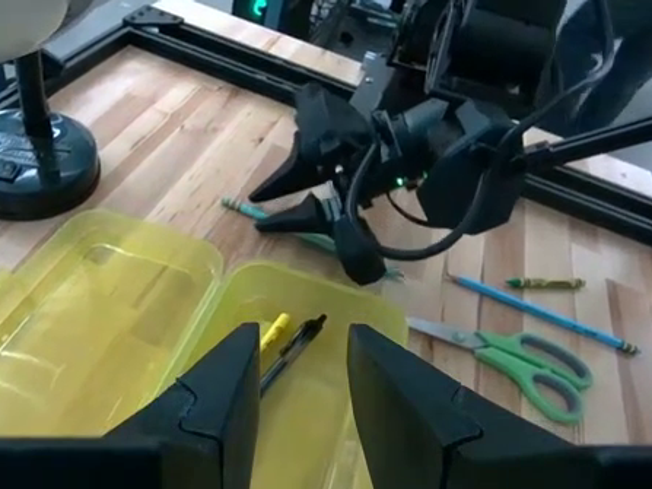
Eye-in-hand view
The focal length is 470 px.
Right now, the yellow pencil at pixel (273, 327) is 264 mm from the gripper tips.
The remaining forward travel before the fingers are even with the open supply box at pixel (133, 329) is 223 mm.
Measured left/right from the fingertips, the open supply box at pixel (133, 329) sits 112 mm left.
